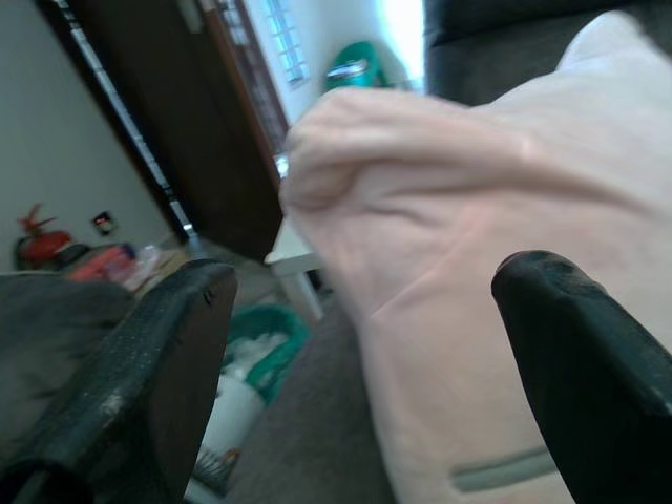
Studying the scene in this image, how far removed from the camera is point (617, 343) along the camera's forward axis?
0.206ft

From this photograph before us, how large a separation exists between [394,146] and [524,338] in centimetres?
12.8

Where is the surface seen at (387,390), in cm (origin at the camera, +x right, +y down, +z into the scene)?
(2.3, 6.8, 20.3)

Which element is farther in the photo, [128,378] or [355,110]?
[355,110]

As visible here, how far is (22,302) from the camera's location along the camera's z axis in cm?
71.8

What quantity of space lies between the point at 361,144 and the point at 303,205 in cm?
5.4

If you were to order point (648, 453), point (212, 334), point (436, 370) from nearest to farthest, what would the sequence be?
point (648, 453) → point (212, 334) → point (436, 370)

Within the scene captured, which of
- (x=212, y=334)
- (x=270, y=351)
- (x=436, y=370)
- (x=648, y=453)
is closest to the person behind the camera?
(x=648, y=453)

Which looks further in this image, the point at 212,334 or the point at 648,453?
the point at 212,334

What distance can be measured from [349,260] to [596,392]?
0.529ft

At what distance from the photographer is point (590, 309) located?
0.070m

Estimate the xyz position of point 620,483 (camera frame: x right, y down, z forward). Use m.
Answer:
(0.041, 0.035, 0.062)

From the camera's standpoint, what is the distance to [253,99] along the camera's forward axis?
1.135 meters

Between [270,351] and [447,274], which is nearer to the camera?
[447,274]

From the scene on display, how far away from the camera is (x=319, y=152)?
0.210 metres

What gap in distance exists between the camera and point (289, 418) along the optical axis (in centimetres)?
35.3

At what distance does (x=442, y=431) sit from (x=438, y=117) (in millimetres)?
142

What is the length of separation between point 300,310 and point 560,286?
1031mm

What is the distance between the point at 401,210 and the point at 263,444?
0.802 feet

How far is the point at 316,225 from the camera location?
238 millimetres

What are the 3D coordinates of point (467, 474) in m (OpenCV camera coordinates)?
(0.056, 0.099, 0.186)

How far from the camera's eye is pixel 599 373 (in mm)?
64

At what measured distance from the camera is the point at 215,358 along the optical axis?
0.089m
